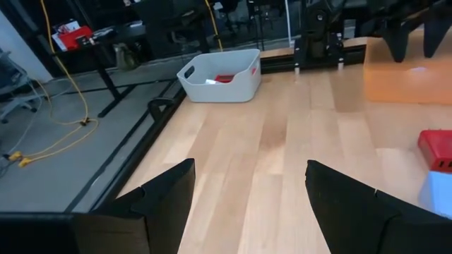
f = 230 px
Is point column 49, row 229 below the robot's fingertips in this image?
yes
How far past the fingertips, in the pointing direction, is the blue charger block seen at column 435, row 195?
~4.1 inches
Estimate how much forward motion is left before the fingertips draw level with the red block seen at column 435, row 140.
~7.6 inches
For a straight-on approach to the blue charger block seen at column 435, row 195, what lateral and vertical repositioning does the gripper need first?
8.1 inches right, then 3.6 inches down
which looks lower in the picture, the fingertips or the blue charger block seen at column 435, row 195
the blue charger block seen at column 435, row 195
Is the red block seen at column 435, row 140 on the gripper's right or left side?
right
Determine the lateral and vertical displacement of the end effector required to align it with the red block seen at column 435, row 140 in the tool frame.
10.8 inches right, then 2.5 inches down
